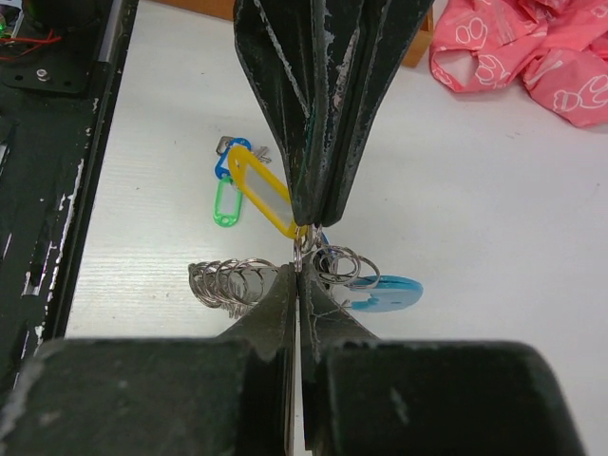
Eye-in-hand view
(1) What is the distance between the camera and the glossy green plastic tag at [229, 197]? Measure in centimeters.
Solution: 33.6
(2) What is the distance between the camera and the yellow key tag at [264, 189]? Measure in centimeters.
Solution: 34.9
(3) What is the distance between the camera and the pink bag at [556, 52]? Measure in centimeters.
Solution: 43.3
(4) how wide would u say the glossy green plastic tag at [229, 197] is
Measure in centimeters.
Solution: 2.2
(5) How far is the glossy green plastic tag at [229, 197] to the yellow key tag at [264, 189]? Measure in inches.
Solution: 1.3
